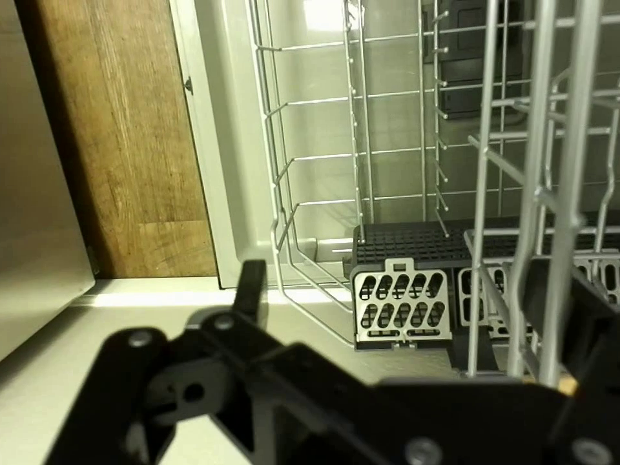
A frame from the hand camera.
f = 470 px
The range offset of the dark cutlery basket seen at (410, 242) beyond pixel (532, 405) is 16.7 inches.
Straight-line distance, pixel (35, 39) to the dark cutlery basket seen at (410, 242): 28.3 inches.
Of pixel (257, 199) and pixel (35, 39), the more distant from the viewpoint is pixel (35, 39).
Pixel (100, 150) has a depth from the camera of 33.6 inches.
